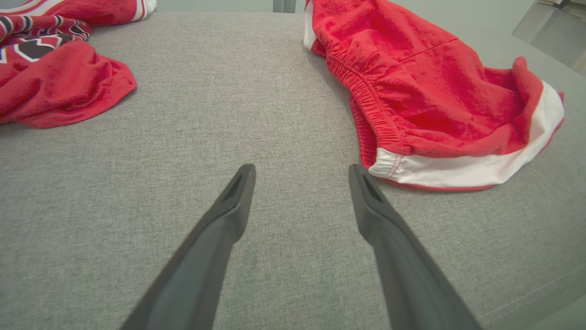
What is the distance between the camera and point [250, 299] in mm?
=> 137
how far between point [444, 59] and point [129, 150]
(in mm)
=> 303
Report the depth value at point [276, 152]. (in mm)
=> 188
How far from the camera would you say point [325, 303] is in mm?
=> 142
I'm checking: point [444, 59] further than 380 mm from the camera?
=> no
